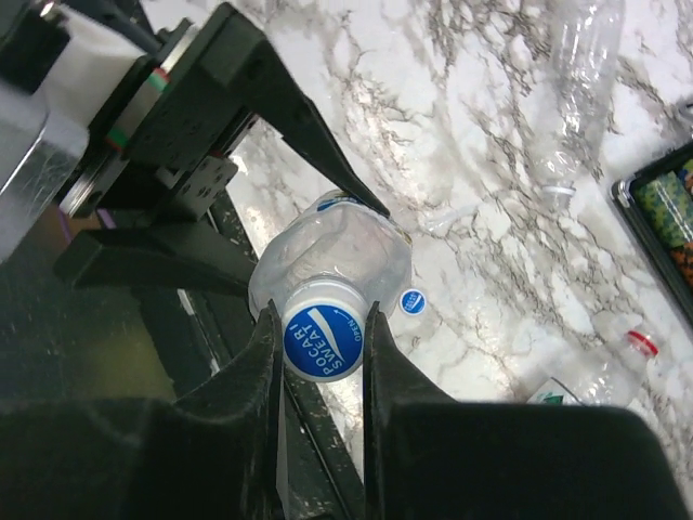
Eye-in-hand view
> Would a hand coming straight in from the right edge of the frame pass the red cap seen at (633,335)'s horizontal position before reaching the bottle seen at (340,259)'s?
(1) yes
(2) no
(1)
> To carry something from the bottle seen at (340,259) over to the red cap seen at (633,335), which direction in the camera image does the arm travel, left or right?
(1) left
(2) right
(2)
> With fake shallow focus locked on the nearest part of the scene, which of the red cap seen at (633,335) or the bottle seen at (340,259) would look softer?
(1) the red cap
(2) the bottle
(1)
